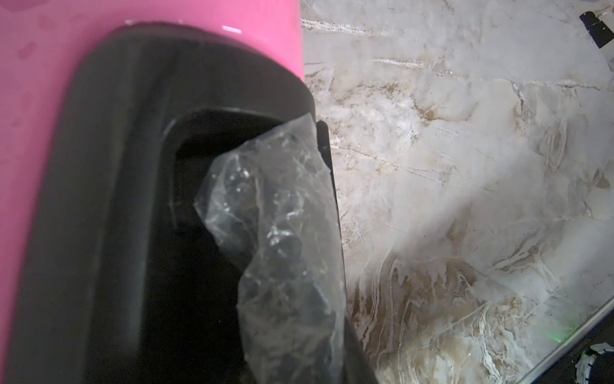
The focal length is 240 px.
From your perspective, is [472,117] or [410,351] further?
[472,117]

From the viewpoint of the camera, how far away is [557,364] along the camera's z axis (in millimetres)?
311

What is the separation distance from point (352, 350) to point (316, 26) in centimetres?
33.3

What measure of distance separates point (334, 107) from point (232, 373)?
278mm

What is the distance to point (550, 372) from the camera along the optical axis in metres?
0.309

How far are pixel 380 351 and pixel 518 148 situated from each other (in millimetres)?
305

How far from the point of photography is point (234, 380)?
61 mm

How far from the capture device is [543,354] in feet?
1.017

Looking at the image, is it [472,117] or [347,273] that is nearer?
[347,273]

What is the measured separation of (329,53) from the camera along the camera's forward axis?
0.299 m

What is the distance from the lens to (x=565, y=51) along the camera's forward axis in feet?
1.112

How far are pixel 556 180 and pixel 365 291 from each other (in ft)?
0.974

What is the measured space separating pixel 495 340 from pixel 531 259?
0.109 meters

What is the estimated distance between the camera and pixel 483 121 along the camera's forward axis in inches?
12.52

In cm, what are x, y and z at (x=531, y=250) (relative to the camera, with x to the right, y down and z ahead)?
(29.3, 7.2, 31.6)

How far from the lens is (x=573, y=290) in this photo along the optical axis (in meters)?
0.319

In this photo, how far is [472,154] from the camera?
31.4 cm

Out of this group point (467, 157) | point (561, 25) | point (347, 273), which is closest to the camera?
point (347, 273)

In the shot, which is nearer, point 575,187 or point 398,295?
point 398,295

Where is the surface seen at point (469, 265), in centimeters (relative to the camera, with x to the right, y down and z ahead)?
(20.6, 8.7, 30.5)

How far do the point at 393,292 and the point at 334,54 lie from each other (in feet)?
0.940

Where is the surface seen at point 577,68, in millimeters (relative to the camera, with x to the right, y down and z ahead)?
(377, -162, 340)

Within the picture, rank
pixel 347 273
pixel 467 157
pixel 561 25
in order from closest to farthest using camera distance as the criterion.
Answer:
pixel 347 273, pixel 467 157, pixel 561 25
